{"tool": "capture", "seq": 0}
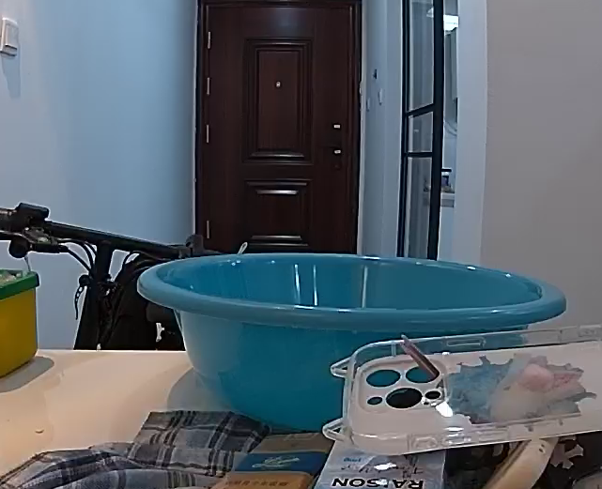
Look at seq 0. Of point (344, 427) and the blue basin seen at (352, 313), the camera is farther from the blue basin seen at (352, 313).
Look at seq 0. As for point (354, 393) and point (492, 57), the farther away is point (492, 57).
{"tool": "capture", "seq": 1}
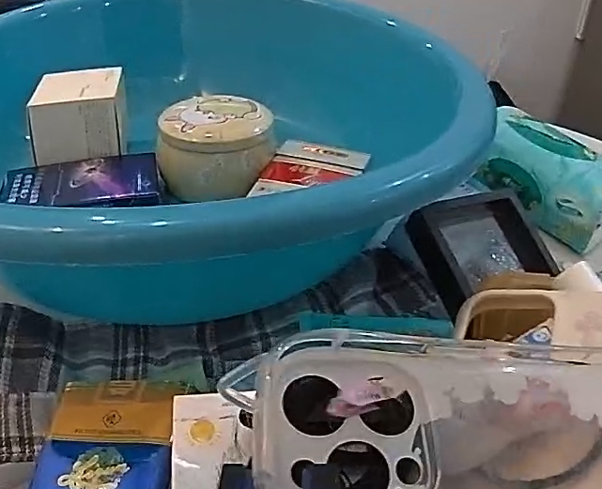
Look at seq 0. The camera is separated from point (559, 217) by 1.57m.
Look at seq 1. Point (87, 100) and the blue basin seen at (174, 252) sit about 0.20m from each other.
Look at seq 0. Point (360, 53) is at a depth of 4.01m.
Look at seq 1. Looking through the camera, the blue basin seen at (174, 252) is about 0.16m away.
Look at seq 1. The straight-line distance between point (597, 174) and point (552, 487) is 0.26m.
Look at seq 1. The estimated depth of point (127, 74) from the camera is 0.41m.
